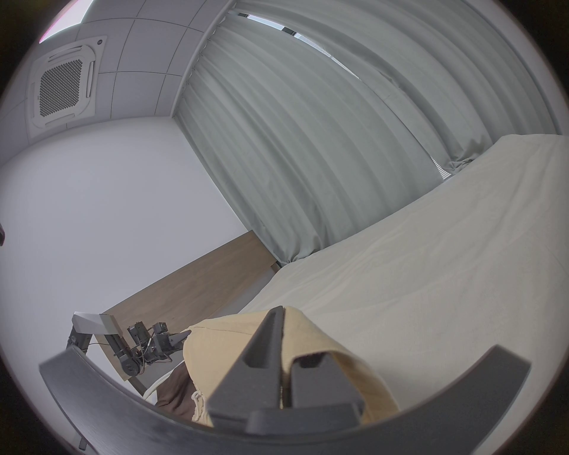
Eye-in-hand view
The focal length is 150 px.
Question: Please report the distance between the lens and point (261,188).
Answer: 1.29 metres

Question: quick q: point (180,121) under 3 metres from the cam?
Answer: yes

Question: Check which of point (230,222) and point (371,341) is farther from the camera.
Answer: point (230,222)

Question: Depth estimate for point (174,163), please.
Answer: 1.35 metres

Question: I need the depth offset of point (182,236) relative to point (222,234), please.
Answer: -0.25 metres

